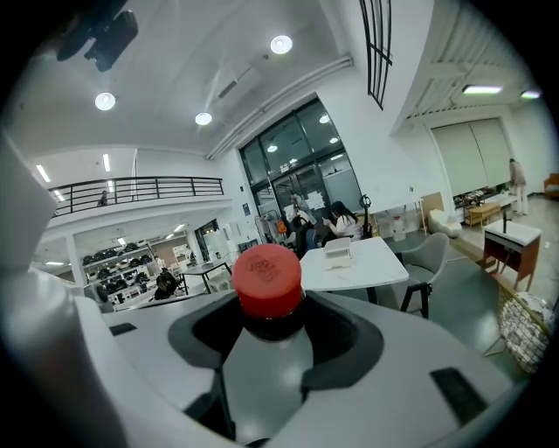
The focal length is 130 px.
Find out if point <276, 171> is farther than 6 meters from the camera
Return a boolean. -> False
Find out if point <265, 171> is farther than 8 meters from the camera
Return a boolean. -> False
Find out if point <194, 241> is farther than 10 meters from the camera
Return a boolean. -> False
